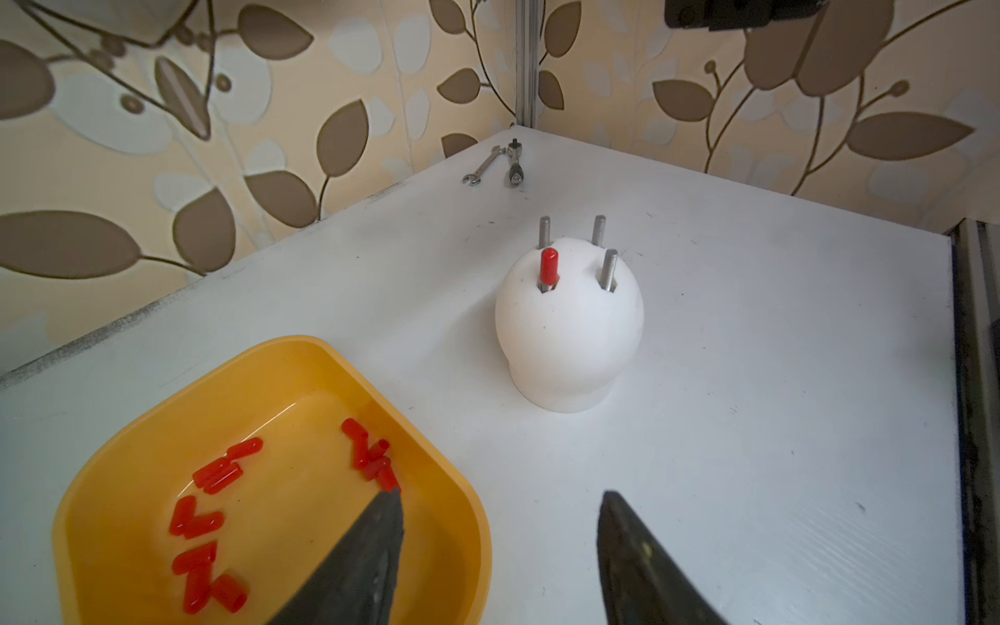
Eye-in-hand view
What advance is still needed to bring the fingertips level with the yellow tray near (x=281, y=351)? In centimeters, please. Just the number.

17.6

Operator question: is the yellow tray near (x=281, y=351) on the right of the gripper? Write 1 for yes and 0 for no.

0

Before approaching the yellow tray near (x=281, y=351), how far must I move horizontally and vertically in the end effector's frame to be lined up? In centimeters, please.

left by 17.6; down by 6.7

